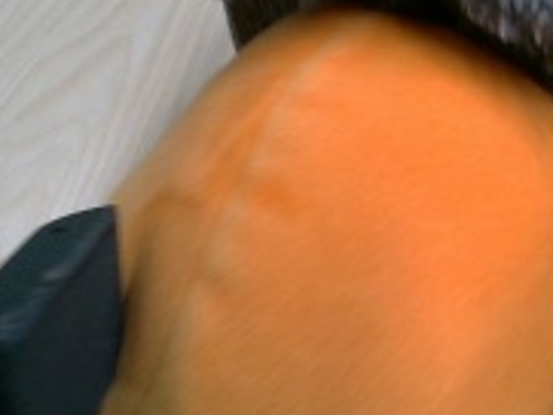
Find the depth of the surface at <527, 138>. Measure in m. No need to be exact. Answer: ~0.11 m
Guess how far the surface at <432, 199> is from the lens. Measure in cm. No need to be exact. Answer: ~10 cm
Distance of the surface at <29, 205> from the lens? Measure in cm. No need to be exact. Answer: ~23 cm
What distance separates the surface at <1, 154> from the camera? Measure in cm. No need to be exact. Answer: ~25 cm
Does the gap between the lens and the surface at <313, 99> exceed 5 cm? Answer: yes
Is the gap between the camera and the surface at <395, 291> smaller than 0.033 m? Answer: no
